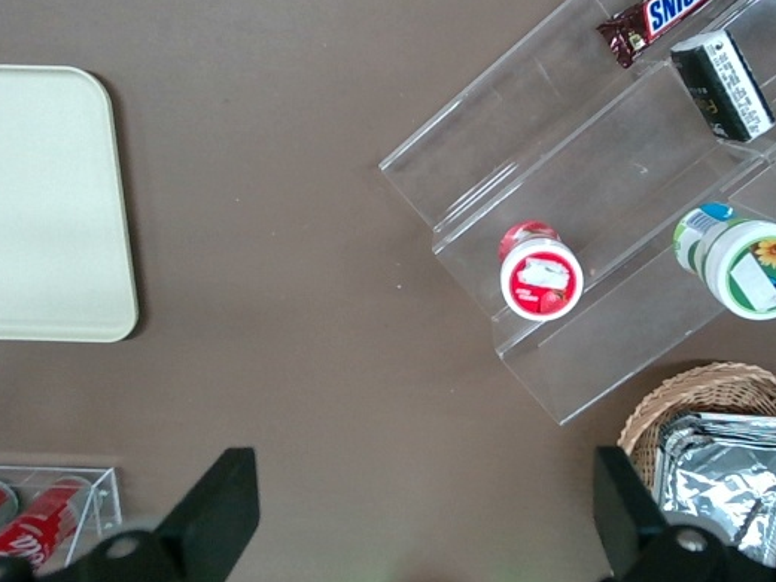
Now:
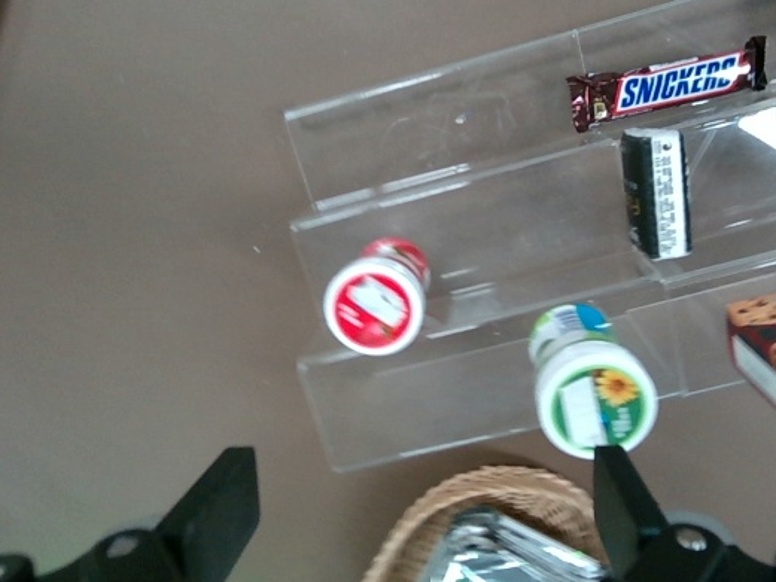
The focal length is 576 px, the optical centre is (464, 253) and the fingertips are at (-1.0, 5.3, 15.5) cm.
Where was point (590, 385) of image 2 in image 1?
[753, 258]
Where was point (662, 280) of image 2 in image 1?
[762, 155]
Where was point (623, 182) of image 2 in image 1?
[688, 92]
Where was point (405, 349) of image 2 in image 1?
[578, 302]
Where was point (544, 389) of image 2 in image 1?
[717, 278]
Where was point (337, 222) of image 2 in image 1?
[468, 230]
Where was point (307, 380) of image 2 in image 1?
[507, 363]
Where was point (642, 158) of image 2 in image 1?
[702, 65]
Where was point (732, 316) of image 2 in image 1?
out of view
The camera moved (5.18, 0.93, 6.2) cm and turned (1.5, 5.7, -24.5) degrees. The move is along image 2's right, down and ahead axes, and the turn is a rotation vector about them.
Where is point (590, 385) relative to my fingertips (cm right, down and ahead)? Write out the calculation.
Match in image 1: (753, 258)
Lens distortion: small
Corrected for the turn = (753, 258) rotated by (-1.5, -5.7, 24.5) degrees = (657, 375)
Disparity in x = 657 - 590 = 67 px
Pixels from centre = 657 - 464 = 193 px
Depth = (focal length * move right - pixels from centre * move ahead) / disparity = (576 * 5.18 - 193 * 6.2) / 67 = (2983.68 - 1196.6) / 67 = 1787.08 / 67 = 26.7 cm
Right of the camera = (x - centre x) * depth / focal length = (590 - 464) * 26.7 / 576 = 5.8 cm
Down from the camera = (y - centre y) * depth / focal length = (385 - 253) * 26.7 / 576 = 6.1 cm
From the fingertips = (right, down, depth) - fingertips = (5.8, 6.1, 26.7) - (-1.0, 5.3, 15.5) = (6.8, 0.8, 11.2) cm
Would the fingertips close on that exact spot? no
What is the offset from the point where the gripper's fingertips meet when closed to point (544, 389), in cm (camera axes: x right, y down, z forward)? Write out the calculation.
Match in image 1: (717, 278)
Lens distortion: small
Corrected for the turn = (717, 278) rotated by (-1.5, -5.7, 24.5) degrees = (619, 379)
Disparity in x = 619 - 544 = 75 px
Pixels from centre = 619 - 464 = 155 px
Depth = (focal length * move right - pixels from centre * move ahead) / disparity = (576 * 5.18 - 155 * 6.2) / 75 = (2983.68 - 961) / 75 = 2022.68 / 75 = 27.0 cm
Right of the camera = (x - centre x) * depth / focal length = (544 - 464) * 27.0 / 576 = 3.8 cm
Down from the camera = (y - centre y) * depth / focal length = (389 - 253) * 27.0 / 576 = 6.4 cm
From the fingertips = (right, down, depth) - fingertips = (3.8, 6.4, 27.0) - (-1.0, 5.3, 15.5) = (4.8, 1.1, 11.5) cm
Would the fingertips close on that exact spot? no
